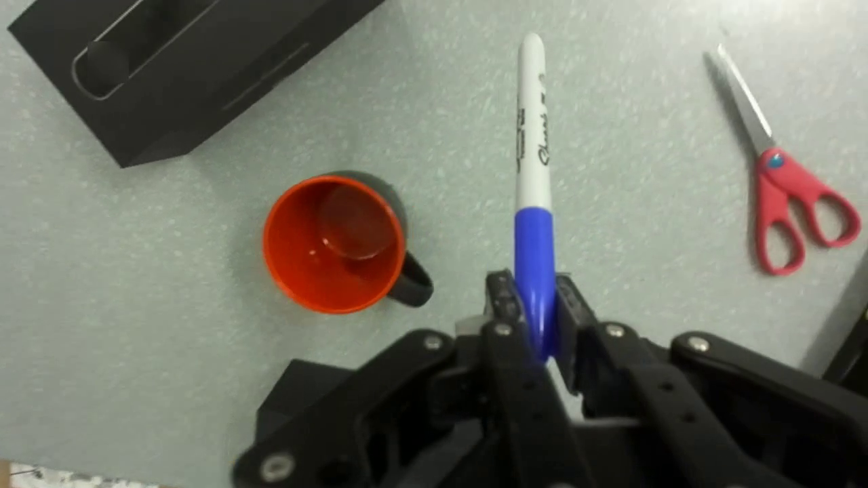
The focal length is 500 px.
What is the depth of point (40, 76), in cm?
37.8
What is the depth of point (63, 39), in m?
0.295
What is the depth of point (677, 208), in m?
0.374
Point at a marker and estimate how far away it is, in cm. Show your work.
Location: (534, 229)
Endpoints: (517, 197), (551, 195)
Apparent size = sqrt((551 - 517)^2 + (197 - 195)^2) = 34 px
Actual size: about 1.2 cm
Depth = focal length * actual size / apparent size = 500 * 1.2 / 34 = 17.6 cm
